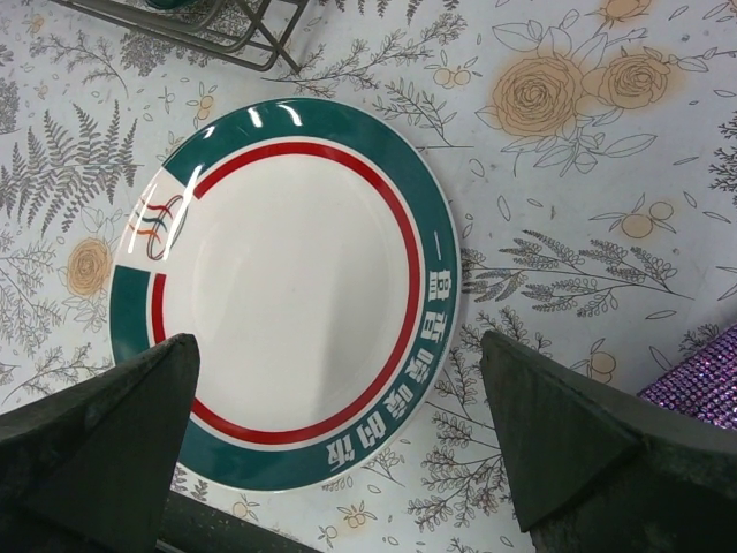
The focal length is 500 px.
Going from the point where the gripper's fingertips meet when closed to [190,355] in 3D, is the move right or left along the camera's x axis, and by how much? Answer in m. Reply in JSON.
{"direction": "left", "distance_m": 0.042}

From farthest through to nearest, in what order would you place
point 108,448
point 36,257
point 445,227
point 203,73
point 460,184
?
point 36,257, point 203,73, point 460,184, point 445,227, point 108,448

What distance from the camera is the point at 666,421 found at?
0.082 metres

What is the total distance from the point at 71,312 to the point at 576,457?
328 millimetres

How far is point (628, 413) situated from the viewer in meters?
0.086

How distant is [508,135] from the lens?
9.58 inches

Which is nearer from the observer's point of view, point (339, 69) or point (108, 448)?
point (108, 448)

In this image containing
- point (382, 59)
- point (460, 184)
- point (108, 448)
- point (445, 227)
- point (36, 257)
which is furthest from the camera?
point (36, 257)

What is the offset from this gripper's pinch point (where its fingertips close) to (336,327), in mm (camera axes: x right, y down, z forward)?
(-7, 6, 105)

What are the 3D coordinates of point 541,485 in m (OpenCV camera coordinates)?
(0.036, 0.044, 0.106)

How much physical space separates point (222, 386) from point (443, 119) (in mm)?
181

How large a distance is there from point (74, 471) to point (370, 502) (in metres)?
0.179

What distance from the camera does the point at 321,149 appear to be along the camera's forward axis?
26.3cm

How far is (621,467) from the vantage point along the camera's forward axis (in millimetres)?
76

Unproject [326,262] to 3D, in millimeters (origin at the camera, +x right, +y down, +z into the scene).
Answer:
(-23, -8, 262)

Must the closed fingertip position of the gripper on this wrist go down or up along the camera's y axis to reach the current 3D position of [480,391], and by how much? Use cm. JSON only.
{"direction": "down", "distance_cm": 3.2}

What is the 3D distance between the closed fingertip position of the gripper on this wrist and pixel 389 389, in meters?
0.084

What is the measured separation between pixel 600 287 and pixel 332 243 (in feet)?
0.421

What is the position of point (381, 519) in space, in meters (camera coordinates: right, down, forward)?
(0.006, 0.113, 0.230)

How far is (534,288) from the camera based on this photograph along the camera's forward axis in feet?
0.744

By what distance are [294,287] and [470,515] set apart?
0.138 meters

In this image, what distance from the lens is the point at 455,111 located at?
0.836ft

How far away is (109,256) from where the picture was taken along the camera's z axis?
31.7 centimetres

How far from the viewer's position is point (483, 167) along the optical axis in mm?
245

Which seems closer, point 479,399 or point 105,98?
point 479,399

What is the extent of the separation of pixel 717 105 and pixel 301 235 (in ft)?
0.647

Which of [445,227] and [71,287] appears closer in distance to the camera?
[445,227]
